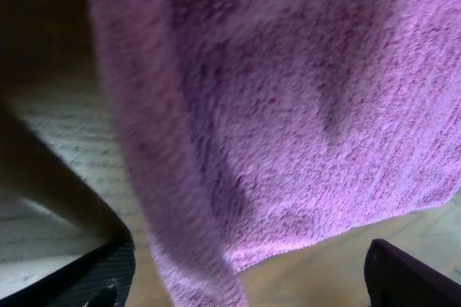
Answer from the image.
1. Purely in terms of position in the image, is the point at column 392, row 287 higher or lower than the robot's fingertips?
lower
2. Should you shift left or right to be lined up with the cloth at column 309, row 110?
right
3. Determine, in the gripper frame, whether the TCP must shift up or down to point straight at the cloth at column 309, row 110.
up
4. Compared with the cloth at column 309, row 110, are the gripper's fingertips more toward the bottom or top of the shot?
bottom
